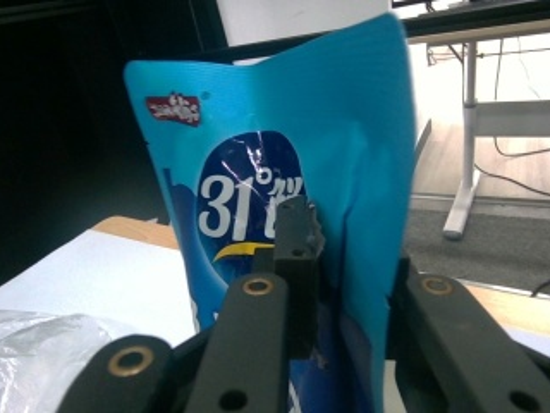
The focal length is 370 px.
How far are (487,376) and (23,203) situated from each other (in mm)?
1476

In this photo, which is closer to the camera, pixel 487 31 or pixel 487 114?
pixel 487 31

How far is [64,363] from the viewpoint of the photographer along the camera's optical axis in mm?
338

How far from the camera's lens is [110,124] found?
4.759 feet

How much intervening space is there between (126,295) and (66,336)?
0.334 ft

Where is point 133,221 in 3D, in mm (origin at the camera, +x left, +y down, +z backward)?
(245, 25, -659)

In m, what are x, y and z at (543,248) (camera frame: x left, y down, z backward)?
(-0.931, 0.146, -1.237)

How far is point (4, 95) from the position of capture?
1166 mm

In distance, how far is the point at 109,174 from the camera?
1.491m

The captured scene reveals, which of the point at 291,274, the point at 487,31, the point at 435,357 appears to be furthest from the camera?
the point at 487,31

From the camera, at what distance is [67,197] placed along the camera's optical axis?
137.3cm

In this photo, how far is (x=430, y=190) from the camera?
66.08 inches

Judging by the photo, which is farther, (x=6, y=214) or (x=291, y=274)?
(x=6, y=214)

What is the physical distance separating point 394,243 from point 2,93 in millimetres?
1423

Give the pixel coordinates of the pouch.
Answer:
[274, 162]

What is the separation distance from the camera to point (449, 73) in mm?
2240

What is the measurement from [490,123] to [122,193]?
149.9 centimetres

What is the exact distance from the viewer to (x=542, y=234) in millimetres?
1292
